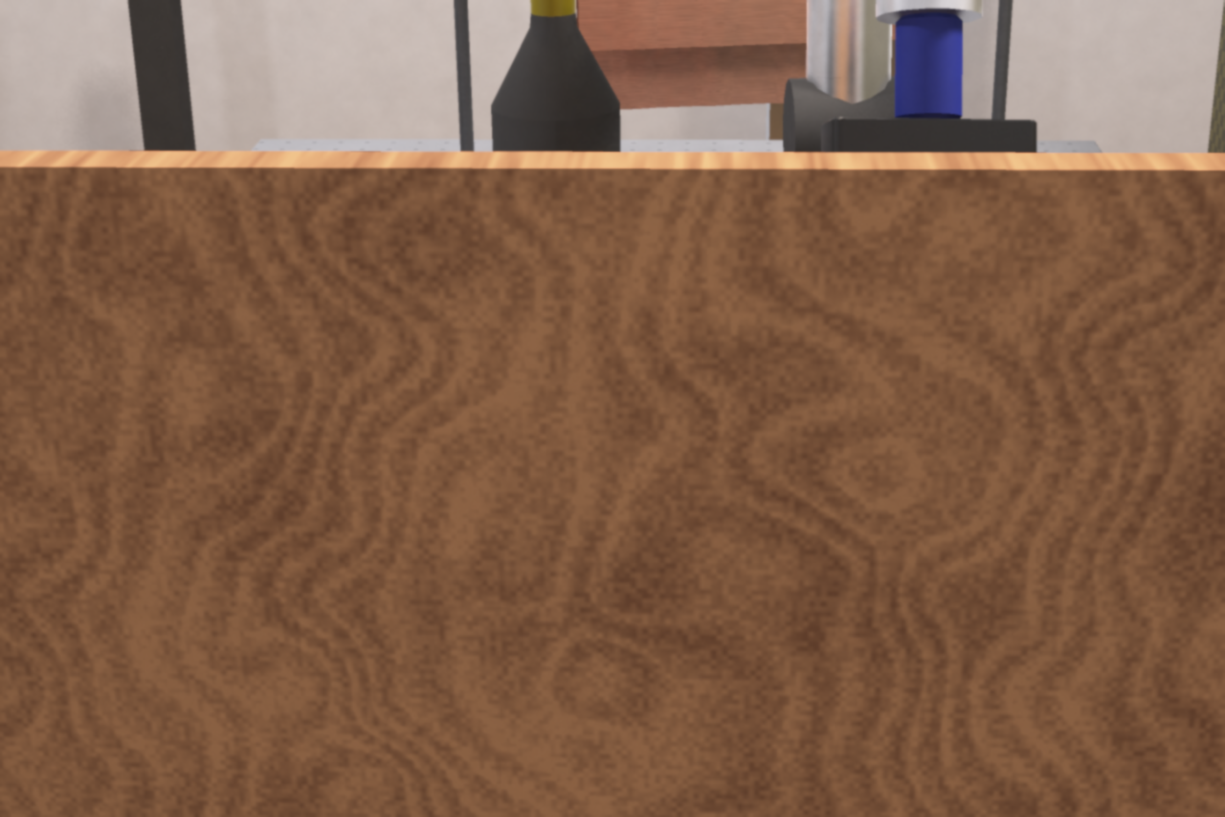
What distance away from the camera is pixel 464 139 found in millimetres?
1729

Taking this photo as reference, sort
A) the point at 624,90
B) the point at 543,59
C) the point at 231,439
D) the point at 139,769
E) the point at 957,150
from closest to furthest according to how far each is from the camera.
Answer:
1. the point at 231,439
2. the point at 139,769
3. the point at 957,150
4. the point at 543,59
5. the point at 624,90

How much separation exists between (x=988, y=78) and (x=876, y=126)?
10.975 ft

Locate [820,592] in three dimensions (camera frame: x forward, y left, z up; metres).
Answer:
(0.657, -0.071, -0.063)

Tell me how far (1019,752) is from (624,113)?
147.22 inches

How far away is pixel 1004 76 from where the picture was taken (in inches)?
69.34

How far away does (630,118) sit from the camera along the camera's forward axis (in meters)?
4.335

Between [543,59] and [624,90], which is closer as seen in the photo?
[543,59]

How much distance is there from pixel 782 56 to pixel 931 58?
628 millimetres

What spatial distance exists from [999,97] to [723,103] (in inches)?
10.04

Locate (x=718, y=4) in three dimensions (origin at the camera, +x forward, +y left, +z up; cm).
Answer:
(170.2, -9.4, 35.9)

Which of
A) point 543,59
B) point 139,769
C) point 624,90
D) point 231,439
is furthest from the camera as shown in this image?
point 624,90

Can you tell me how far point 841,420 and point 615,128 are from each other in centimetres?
69.4

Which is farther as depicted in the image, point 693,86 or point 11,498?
point 693,86

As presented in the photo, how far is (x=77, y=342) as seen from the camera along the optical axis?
0.637 m

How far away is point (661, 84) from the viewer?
68.85 inches

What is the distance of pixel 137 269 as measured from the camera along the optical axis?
0.626 meters

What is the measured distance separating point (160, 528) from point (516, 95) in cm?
66.7

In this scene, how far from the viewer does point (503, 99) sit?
1282 mm

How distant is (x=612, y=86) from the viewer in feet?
5.723

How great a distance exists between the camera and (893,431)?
632mm

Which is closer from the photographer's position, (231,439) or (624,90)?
(231,439)

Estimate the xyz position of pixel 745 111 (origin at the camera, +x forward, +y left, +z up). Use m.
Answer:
(4.345, -0.300, 0.674)
